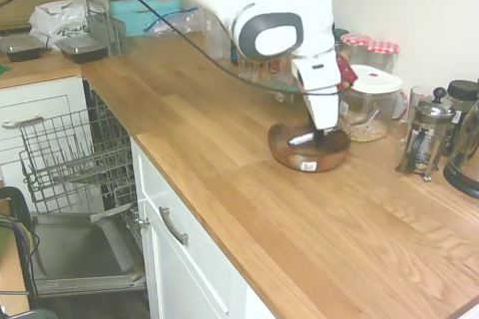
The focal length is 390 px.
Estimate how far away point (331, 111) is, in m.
0.671
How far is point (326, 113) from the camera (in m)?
0.673
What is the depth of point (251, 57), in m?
0.651
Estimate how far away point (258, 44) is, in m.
0.630
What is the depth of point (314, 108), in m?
0.671
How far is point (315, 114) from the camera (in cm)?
67.6
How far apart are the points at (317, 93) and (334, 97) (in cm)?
2.9
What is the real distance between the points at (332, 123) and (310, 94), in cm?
6.8
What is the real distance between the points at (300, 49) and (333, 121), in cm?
13.8
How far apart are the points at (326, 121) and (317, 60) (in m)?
0.107
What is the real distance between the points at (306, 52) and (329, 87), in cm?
7.2
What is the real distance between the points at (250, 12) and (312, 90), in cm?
16.9
